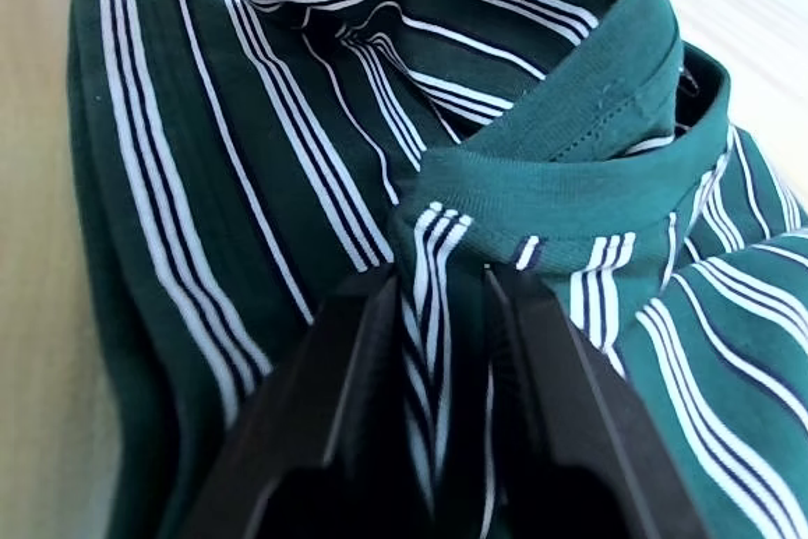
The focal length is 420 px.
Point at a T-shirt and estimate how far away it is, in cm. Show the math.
Pixel: (337, 78)
Edges: (81, 208), (800, 208)
Size in the image = 800 − 81 = 719 px
Real size ≈ 24.1 cm
Depth = focal length × real size / size in the image = 420 × 24.1 / 719 = 14.1 cm
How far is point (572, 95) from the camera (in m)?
0.104
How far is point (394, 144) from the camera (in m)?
0.139
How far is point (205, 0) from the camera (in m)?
0.163
